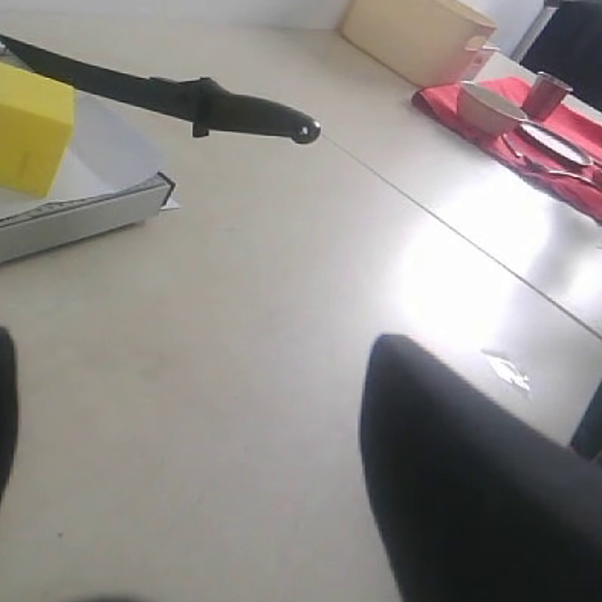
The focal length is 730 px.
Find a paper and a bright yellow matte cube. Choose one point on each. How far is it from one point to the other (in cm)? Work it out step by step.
Paper: pixel (110, 158), depth ~ 57.7 cm
Bright yellow matte cube: pixel (23, 119), depth ~ 46.7 cm
Gap in the image plane ~ 4.5 cm
Depth gap = 57.7 - 46.7 = 11.0 cm
Total distance = sqrt(gap in the image plane**2 + depth gap**2) = sqrt(4.5**2 + 11.0**2) = 11.9 cm
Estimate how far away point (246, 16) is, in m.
1.19
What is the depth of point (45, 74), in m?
0.66
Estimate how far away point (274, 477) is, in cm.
43.6
